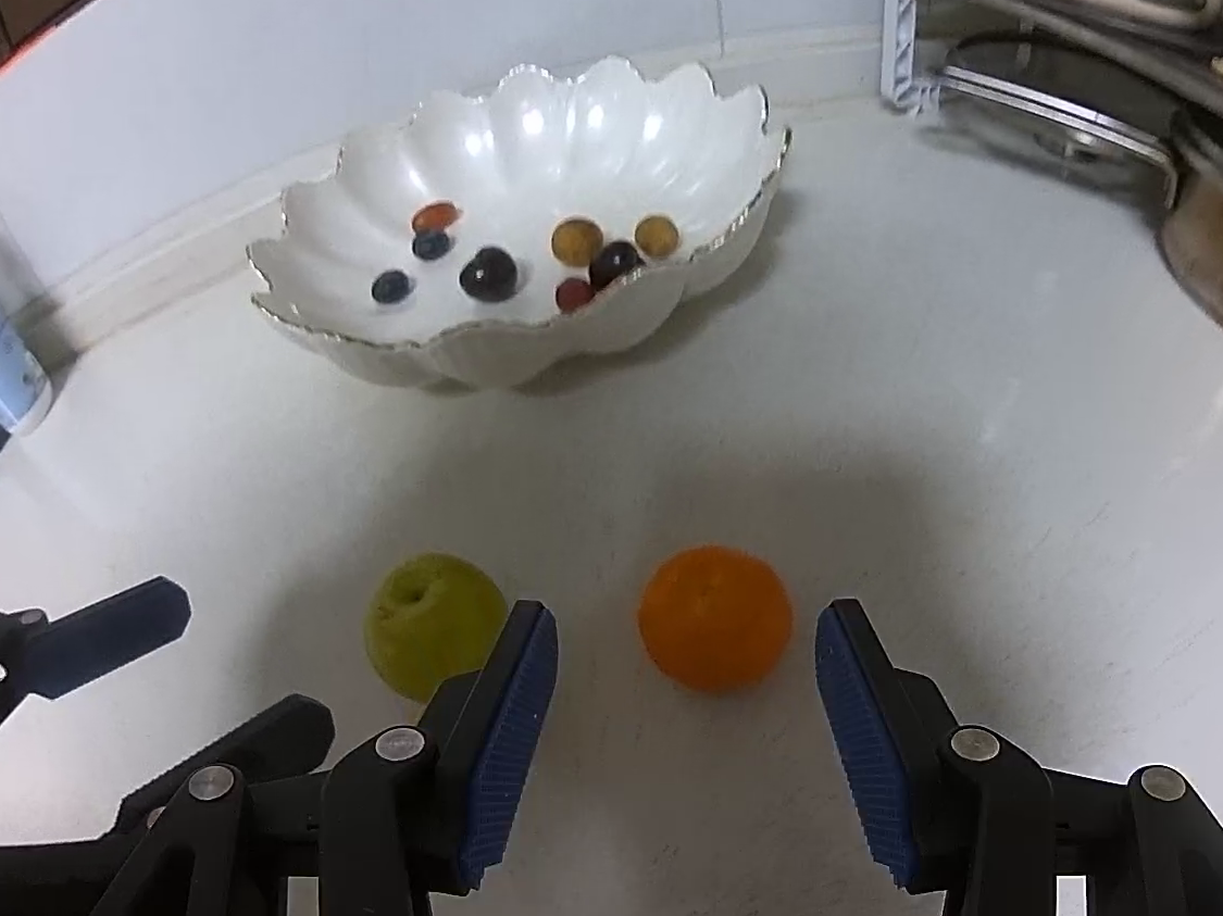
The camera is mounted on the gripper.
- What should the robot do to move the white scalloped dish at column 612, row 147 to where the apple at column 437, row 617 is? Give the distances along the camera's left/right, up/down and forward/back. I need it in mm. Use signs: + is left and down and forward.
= [24, 235, -219]
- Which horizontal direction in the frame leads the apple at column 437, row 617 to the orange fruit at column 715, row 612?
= right
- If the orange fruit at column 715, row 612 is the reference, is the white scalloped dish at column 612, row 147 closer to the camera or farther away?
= farther
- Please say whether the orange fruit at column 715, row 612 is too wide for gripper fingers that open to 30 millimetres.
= yes
